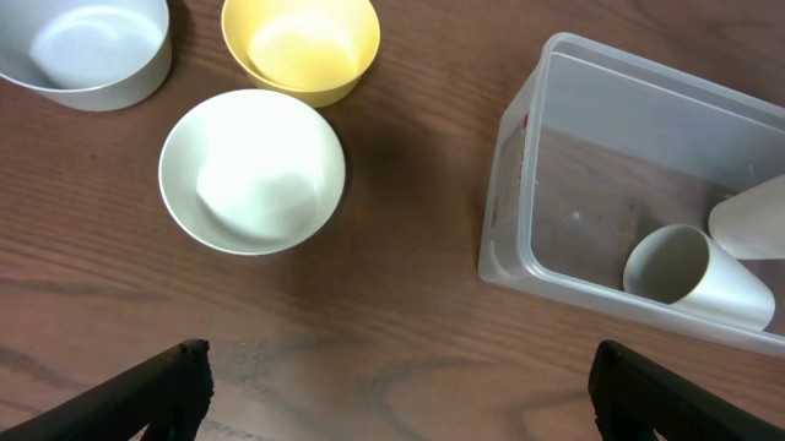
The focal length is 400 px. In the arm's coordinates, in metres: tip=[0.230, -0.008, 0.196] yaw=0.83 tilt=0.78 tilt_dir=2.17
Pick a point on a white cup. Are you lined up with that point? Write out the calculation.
White cup: at (682, 273)
Spot straight below the gripper: (331, 348)
Error right in the picture: about 0.287 m
Error up in the picture: about 0.060 m
Picture right, in the arm's axes = (cos(yaw), sin(yaw)) = (cos(0.83), sin(0.83)) = (0.675, 0.738)
Picture up, in the arm's axes = (-sin(yaw), cos(yaw)) = (-0.738, 0.675)
Move = error right * picture right + error up * picture up = 0.287 * (0.675, 0.738) + 0.060 * (-0.738, 0.675) = (0.149, 0.252) m
Target = tip + move = (0.230, -0.008) + (0.149, 0.252) = (0.379, 0.244) m
Distance to move = sqrt(0.149^2 + 0.252^2) = 0.293 m
Lined up (within 0.02 m)? 0.293 >= 0.02, so no
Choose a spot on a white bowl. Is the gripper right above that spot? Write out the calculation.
White bowl: at (252, 169)
Spot straight below the gripper: (331, 348)
Error right in the picture: about -0.068 m
Error up in the picture: about 0.133 m
Picture right, in the arm's axes = (cos(yaw), sin(yaw)) = (cos(0.83), sin(0.83)) = (0.675, 0.738)
Picture up, in the arm's axes = (-sin(yaw), cos(yaw)) = (-0.738, 0.675)
Move = error right * picture right + error up * picture up = -0.068 * (0.675, 0.738) + 0.133 * (-0.738, 0.675) = (-0.144, 0.040) m
Target = tip + move = (0.230, -0.008) + (-0.144, 0.040) = (0.086, 0.032) m
Distance to move = sqrt((-0.144)^2 + 0.040^2) = 0.149 m
Lined up (within 0.02 m)? 0.149 >= 0.02, so no
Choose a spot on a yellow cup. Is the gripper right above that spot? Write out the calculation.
Yellow cup: at (301, 42)
Spot straight below the gripper: (331, 348)
Error right in the picture: about -0.041 m
Error up in the picture: about 0.258 m
Picture right, in the arm's axes = (cos(yaw), sin(yaw)) = (cos(0.83), sin(0.83)) = (0.675, 0.738)
Picture up, in the arm's axes = (-sin(yaw), cos(yaw)) = (-0.738, 0.675)
Move = error right * picture right + error up * picture up = -0.041 * (0.675, 0.738) + 0.258 * (-0.738, 0.675) = (-0.218, 0.144) m
Target = tip + move = (0.230, -0.008) + (-0.218, 0.144) = (0.012, 0.136) m
Distance to move = sqrt((-0.218)^2 + 0.144^2) = 0.261 m
Lined up (within 0.02 m)? 0.261 >= 0.02, so no
